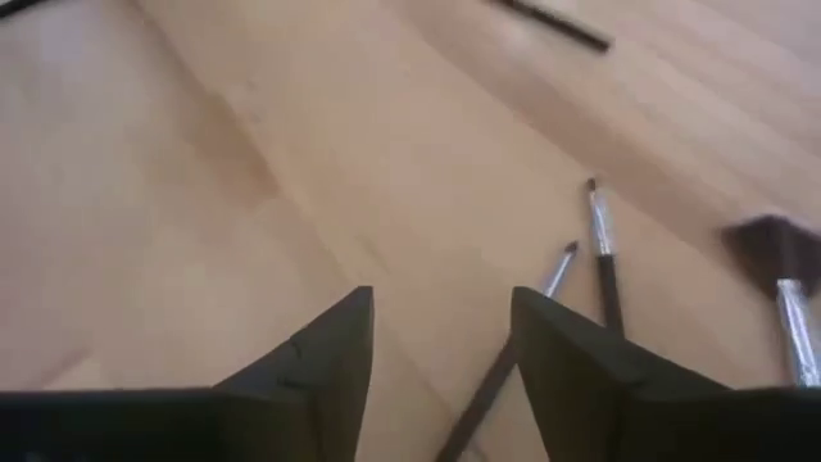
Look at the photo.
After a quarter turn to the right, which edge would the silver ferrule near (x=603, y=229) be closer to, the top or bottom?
Bottom.
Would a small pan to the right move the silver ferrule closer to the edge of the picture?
No.
